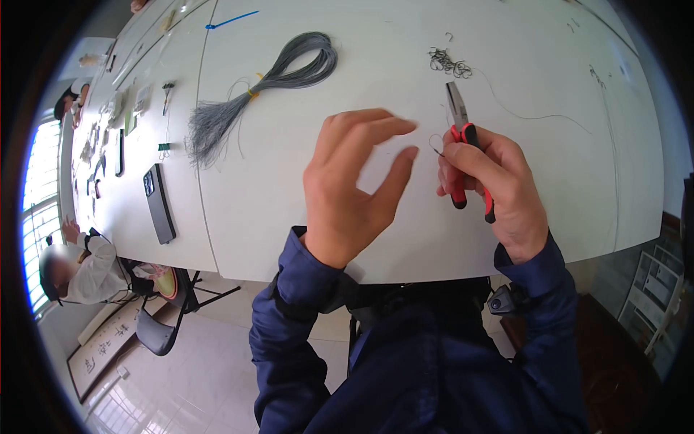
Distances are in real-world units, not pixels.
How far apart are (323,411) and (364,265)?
19.2 cm

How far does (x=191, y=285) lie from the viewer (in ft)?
2.862

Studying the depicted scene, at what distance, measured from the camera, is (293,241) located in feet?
0.694

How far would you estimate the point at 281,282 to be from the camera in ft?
0.711

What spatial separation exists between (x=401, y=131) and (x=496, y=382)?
28.8cm

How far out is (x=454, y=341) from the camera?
0.254 metres

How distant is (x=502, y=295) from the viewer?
0.201 meters

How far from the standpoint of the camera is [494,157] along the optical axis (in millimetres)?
158

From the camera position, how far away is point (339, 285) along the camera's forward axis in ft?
0.859

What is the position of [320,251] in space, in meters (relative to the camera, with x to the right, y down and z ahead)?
(-0.035, 0.020, 0.186)

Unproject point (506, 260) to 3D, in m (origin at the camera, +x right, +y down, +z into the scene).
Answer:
(0.155, 0.034, 0.200)

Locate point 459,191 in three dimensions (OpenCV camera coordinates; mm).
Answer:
(97, -36, 202)

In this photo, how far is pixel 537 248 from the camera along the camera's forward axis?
0.147m

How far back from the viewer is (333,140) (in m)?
0.142
